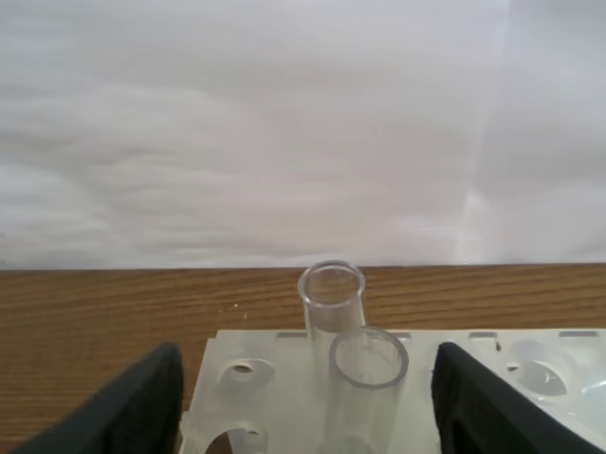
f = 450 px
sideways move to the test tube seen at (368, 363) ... Right: 1.8 cm
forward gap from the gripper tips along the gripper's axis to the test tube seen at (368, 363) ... 3.8 cm
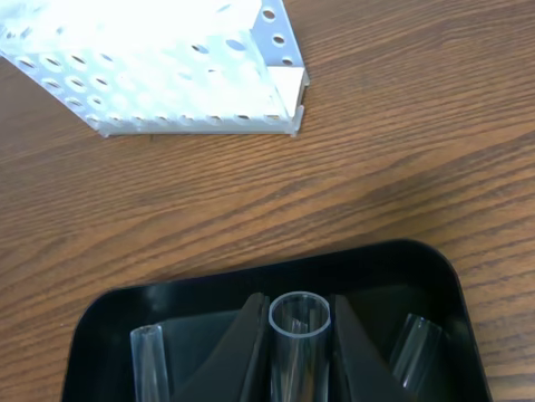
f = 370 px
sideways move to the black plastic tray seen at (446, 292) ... Right: 6.5 cm
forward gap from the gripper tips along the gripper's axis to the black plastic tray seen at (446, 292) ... 5.3 cm
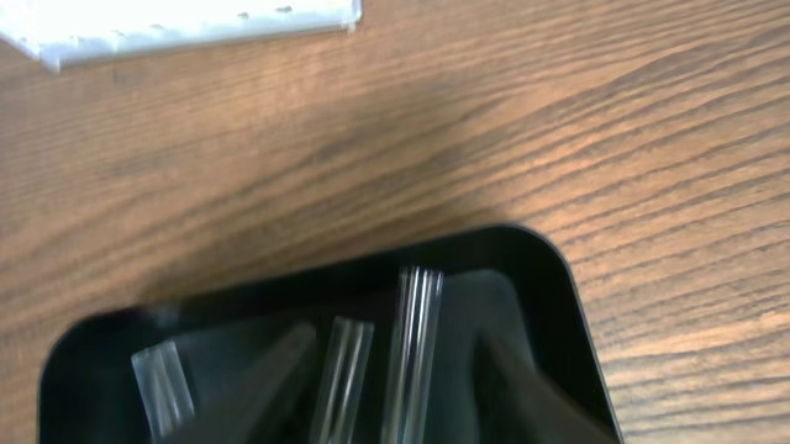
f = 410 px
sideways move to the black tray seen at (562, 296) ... Right: 5.7 cm
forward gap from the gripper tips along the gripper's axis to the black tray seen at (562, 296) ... 3.9 cm
